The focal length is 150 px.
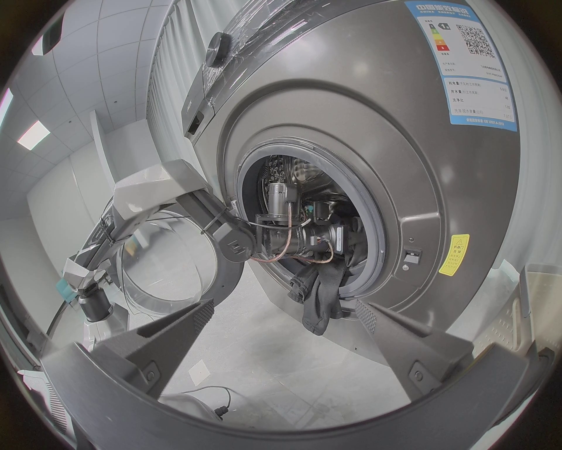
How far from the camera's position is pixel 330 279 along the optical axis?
30.3 cm

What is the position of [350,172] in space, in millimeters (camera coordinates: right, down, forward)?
(73, -55, 149)

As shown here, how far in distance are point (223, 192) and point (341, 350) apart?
63.5cm

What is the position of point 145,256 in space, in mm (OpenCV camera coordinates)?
(-381, 89, 333)

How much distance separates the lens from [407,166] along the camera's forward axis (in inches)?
4.19

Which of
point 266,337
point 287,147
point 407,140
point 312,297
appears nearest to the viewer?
point 407,140

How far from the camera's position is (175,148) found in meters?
1.886

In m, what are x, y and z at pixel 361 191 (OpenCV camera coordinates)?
(0.086, -0.035, 0.152)

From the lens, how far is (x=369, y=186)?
14.7 cm

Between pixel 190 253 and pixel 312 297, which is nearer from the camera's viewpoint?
pixel 312 297

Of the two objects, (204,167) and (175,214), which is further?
(204,167)

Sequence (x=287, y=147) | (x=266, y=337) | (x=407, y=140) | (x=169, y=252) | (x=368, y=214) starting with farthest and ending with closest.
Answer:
(x=266, y=337) → (x=169, y=252) → (x=287, y=147) → (x=368, y=214) → (x=407, y=140)

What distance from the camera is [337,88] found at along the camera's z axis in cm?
10.6

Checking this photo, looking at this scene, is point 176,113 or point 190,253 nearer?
point 190,253

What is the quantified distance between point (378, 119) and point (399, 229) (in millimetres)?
114

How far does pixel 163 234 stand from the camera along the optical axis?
1.099 ft

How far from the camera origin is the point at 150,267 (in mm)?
347

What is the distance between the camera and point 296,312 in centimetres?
51.2

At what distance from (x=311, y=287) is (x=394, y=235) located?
0.710 ft

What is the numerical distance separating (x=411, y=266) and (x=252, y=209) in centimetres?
33.9

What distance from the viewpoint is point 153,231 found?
0.322 metres

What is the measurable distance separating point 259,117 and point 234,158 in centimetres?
11.8

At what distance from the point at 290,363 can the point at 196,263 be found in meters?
0.468
